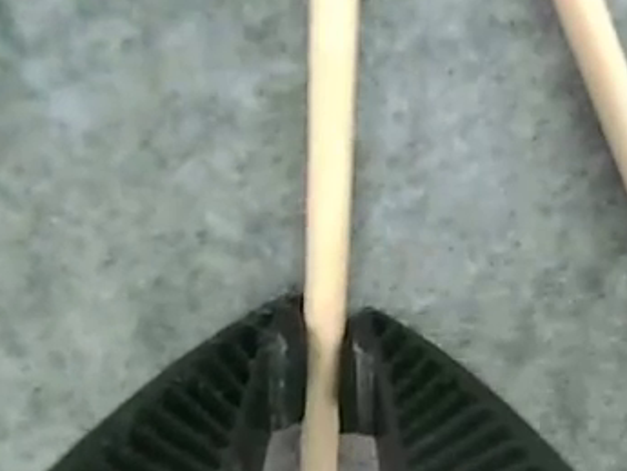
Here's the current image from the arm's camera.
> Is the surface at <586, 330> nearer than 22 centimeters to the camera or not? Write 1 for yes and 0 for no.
1
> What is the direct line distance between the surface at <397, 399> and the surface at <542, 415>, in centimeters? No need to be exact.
Just about 4 centimeters.
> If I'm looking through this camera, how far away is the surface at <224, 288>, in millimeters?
The camera is 128 millimeters from the surface at <224, 288>.
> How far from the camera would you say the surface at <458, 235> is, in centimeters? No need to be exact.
The depth is 12 centimeters.
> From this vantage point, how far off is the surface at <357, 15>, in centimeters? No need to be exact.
I'd say 11 centimeters.
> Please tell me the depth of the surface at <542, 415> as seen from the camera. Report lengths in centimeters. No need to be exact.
It's roughly 14 centimeters from the lens.
